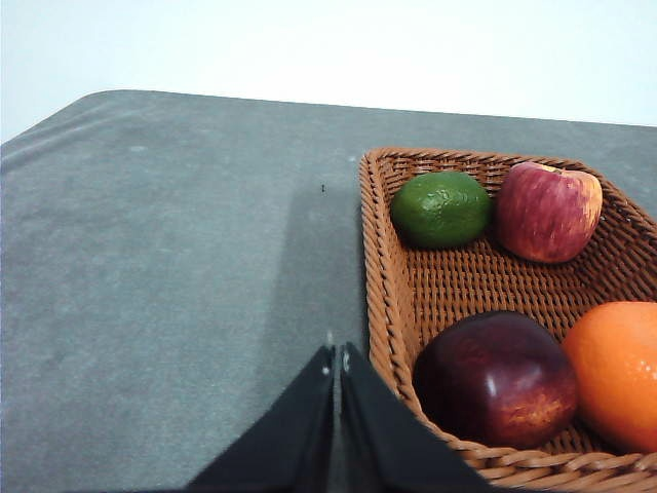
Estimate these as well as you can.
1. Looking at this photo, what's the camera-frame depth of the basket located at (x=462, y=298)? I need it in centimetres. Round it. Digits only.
32
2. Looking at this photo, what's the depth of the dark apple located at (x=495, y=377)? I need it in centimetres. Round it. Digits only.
19
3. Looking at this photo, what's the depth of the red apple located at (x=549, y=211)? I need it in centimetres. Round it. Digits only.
32
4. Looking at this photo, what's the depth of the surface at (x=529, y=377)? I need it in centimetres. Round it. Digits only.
19
